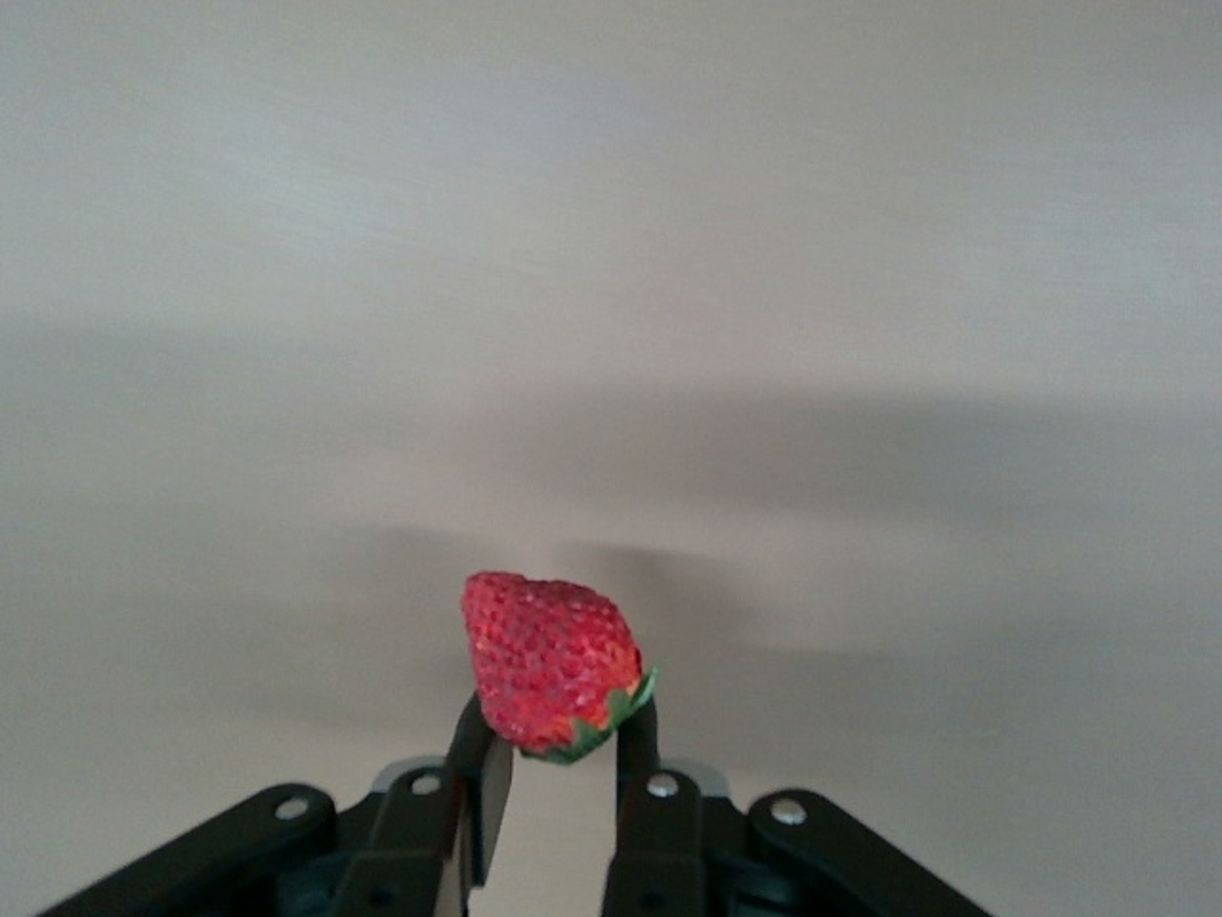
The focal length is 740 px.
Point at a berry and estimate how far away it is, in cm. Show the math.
Pixel: (550, 658)
Edges: (542, 579), (574, 759)
Size in the image = √((574 - 542)² + (759 - 579)²) = 183 px
Physical size ≈ 3.5 cm
Distance from the camera = focal length · physical size / size in the image = 740 · 3.5 / 183 = 14.2 cm
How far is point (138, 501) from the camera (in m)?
0.194
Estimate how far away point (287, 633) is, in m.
0.201
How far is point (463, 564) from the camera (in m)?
0.196
